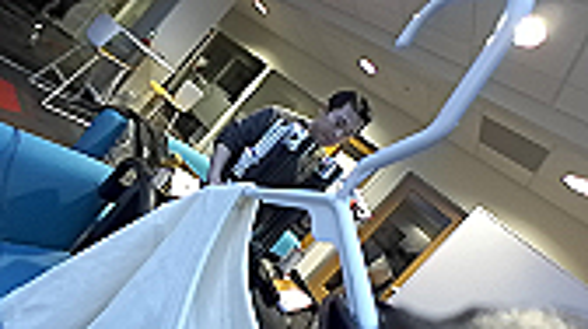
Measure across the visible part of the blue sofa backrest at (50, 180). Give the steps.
True span ≈ 30.1 cm
Endpoints: (40, 242), (56, 145)
Apparent span = √((56 - 40)² + (242 - 145)²) = 98 px
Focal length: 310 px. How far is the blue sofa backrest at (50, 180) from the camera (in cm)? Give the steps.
Distance from the camera = focal length · true span / apparent span = 310 · 30.1 / 98 = 95.2 cm
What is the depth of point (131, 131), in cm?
182.1
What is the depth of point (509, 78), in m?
2.43
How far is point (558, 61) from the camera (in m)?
2.05
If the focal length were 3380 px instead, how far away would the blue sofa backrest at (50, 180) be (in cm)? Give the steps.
Distance from the camera = focal length · true span / apparent span = 3380 · 30.1 / 98 = 1038.1 cm
